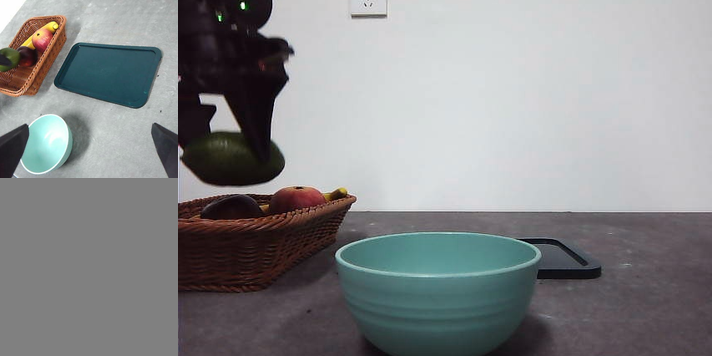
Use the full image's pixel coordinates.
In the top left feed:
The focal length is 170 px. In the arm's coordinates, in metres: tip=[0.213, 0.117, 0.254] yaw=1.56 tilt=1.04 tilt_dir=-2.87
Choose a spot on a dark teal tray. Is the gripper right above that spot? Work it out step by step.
Dark teal tray: pixel (109, 74)
Going straight down, the gripper lands at: (146, 173)
Error right in the image ≈ -0.047 m
Error up in the image ≈ 0.228 m
Image right, in the arm's axes = (cos(yaw), sin(yaw)) = (cos(1.56), sin(1.56)) = (0.011, 1.000)
Image up, in the arm's axes = (-sin(yaw), cos(yaw)) = (-1.000, 0.011)
Move = error right * image right + error up * image up = -0.047 * (0.011, 1.000) + 0.228 * (-1.000, 0.011) = (-0.229, -0.044) m
Goal = tip + move = (0.213, 0.117) + (-0.229, -0.044) = (-0.016, 0.073) m
Length of the move = sqrt((-0.229)^2 + (-0.044)^2) = 0.233 m
Lined up (within 0.02 m)? 0.233 >= 0.02, so no
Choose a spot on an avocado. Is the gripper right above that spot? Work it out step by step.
Avocado: pixel (13, 56)
Going straight down, the gripper lands at: (146, 173)
Error right in the image ≈ -0.294 m
Error up in the image ≈ 0.298 m
Image right, in the arm's axes = (cos(yaw), sin(yaw)) = (cos(1.56), sin(1.56)) = (0.011, 1.000)
Image up, in the arm's axes = (-sin(yaw), cos(yaw)) = (-1.000, 0.011)
Move = error right * image right + error up * image up = -0.294 * (0.011, 1.000) + 0.298 * (-1.000, 0.011) = (-0.301, -0.291) m
Goal = tip + move = (0.213, 0.117) + (-0.301, -0.291) = (-0.088, -0.174) m
Length of the move = sqrt((-0.301)^2 + (-0.291)^2) = 0.419 m
Lined up (within 0.02 m)? 0.419 >= 0.02, so no
